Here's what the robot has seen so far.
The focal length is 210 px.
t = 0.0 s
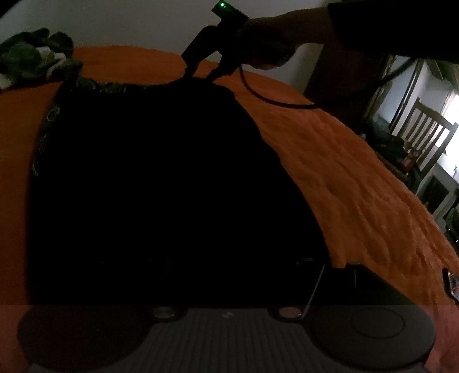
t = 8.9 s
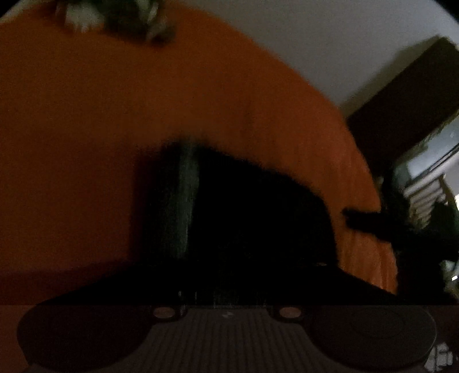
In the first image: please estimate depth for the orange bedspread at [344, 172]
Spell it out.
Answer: thirty-eight centimetres
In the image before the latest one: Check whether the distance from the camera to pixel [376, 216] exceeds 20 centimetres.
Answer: yes
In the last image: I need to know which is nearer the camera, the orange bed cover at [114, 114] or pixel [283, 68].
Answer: the orange bed cover at [114, 114]
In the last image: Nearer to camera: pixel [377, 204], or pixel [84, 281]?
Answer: pixel [84, 281]
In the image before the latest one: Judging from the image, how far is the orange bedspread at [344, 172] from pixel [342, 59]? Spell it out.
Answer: one hundred twenty-four centimetres
